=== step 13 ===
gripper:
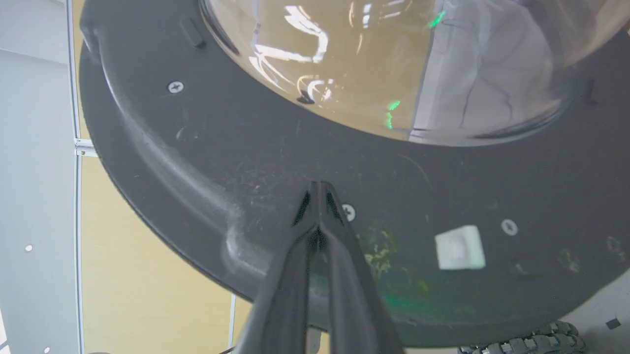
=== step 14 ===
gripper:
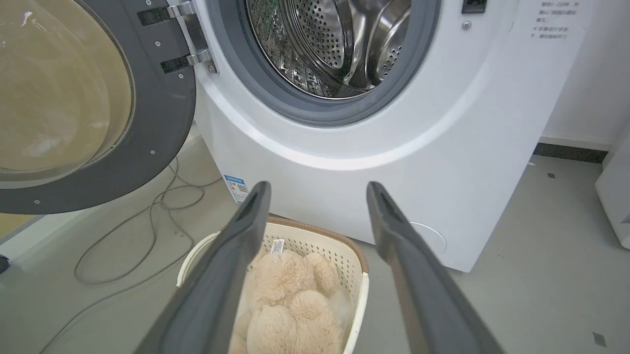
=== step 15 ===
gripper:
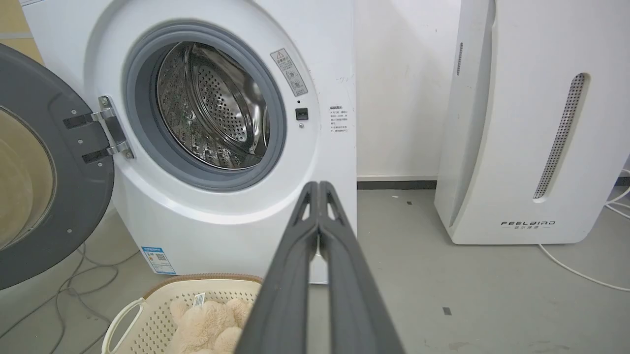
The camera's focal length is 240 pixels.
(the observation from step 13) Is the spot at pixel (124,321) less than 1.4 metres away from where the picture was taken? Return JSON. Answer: {"estimate": true}
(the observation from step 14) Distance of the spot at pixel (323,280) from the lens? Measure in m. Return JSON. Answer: {"estimate_m": 0.451}
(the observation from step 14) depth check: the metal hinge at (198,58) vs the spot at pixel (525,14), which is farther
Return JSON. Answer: {"estimate": "metal hinge at (198,58)"}
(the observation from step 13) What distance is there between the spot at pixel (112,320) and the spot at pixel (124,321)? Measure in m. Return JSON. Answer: {"estimate_m": 0.043}
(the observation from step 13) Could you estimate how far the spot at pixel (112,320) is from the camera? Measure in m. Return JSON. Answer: {"estimate_m": 0.783}
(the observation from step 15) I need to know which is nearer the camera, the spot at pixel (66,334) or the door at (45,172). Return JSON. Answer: {"estimate": "door at (45,172)"}
